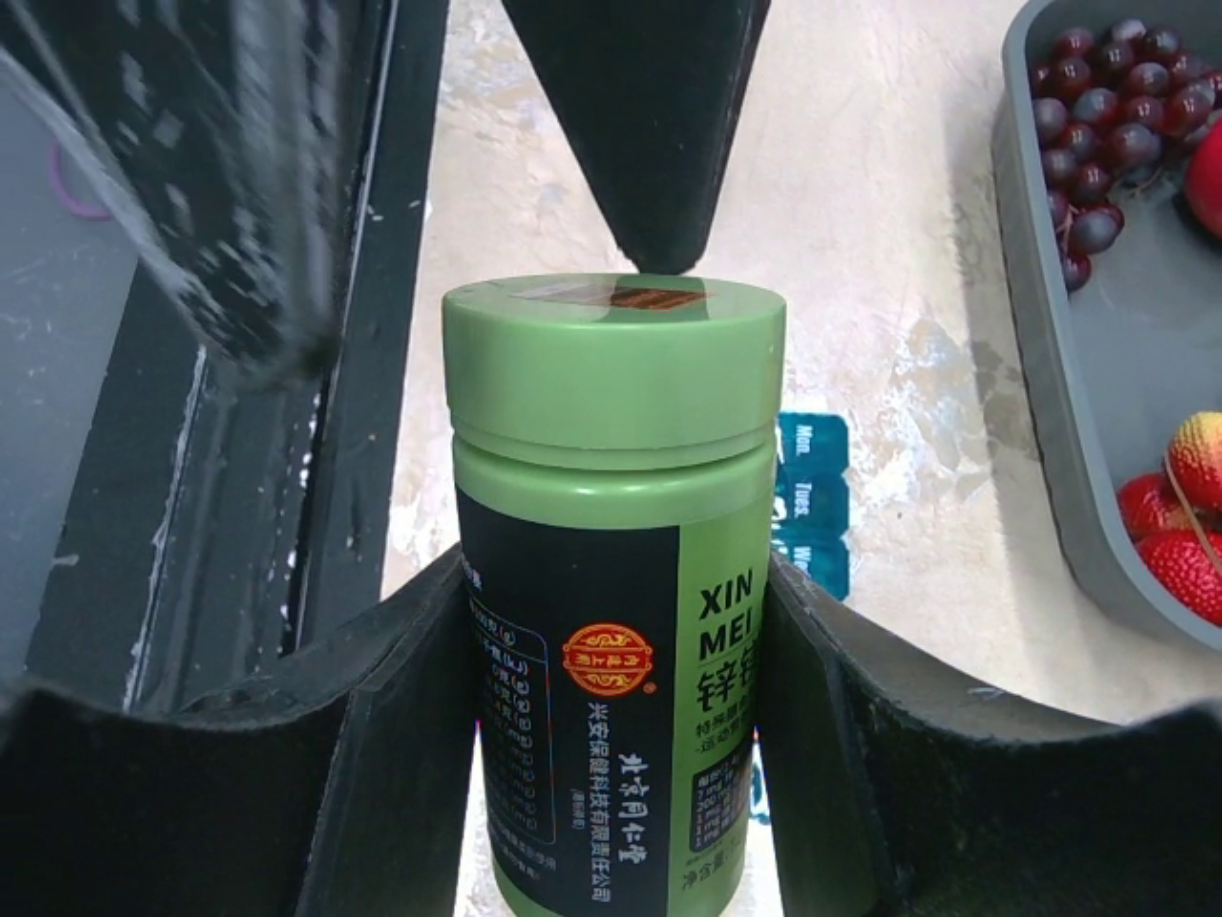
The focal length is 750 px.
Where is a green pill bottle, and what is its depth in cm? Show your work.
Position in the image: (611, 633)
Edges: (470, 596), (762, 596)
Size in pixels = 762 - 470 = 292 px
Actual size ≈ 4.3 cm
Depth = focal length × actual size / size in pixels = 750 × 4.3 / 292 = 11.0 cm
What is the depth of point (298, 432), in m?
0.367
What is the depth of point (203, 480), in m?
0.356
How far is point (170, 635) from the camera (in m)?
0.331
